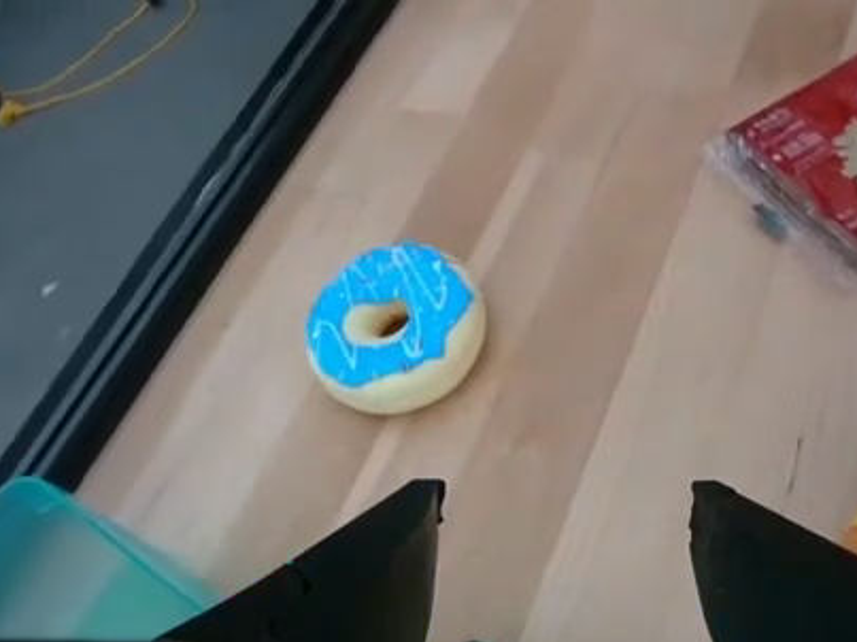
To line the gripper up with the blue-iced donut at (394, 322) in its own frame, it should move 0.058 m to the left and 0.024 m down.
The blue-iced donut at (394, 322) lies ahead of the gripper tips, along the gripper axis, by 0.212 m.
